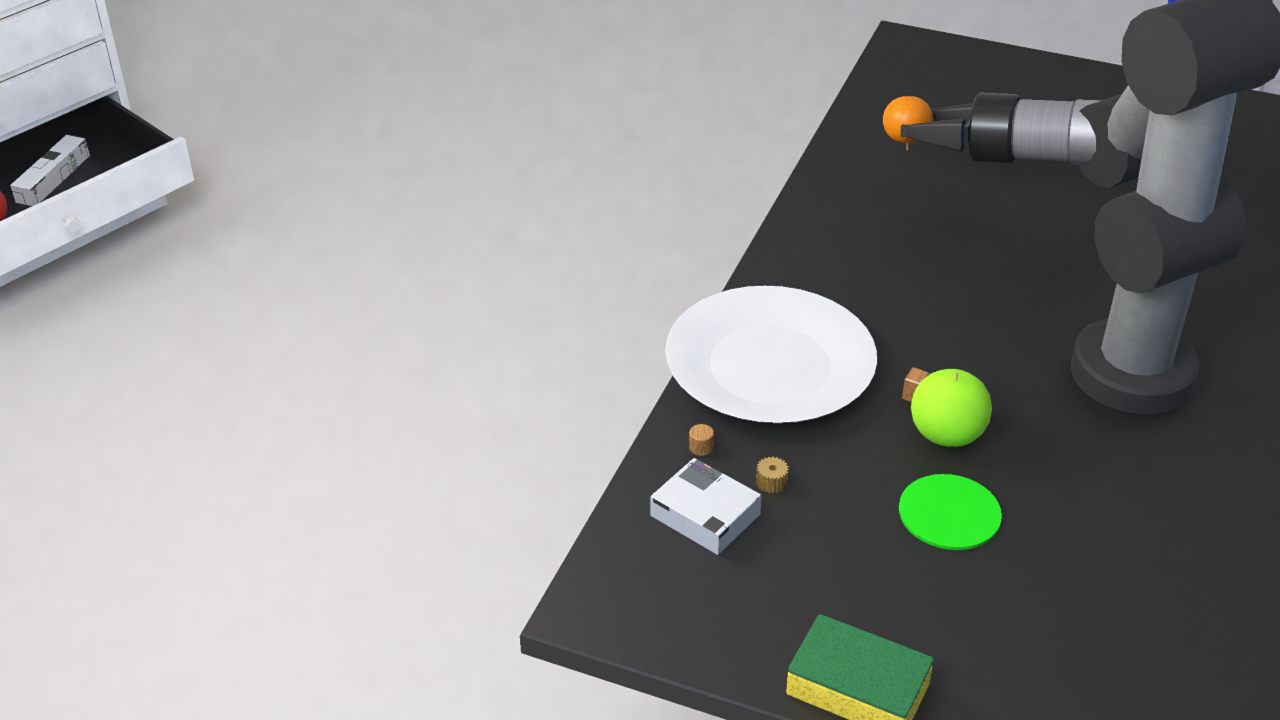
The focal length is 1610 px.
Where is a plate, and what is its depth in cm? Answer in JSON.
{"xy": [771, 354], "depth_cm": 180.3}
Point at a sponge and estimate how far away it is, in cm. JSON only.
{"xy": [858, 673], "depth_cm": 142.3}
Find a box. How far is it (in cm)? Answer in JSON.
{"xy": [706, 505], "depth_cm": 159.1}
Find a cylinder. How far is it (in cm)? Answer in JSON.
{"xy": [701, 439], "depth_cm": 167.1}
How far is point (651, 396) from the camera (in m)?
2.661
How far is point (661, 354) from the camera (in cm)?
274.3
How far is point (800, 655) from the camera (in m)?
1.438
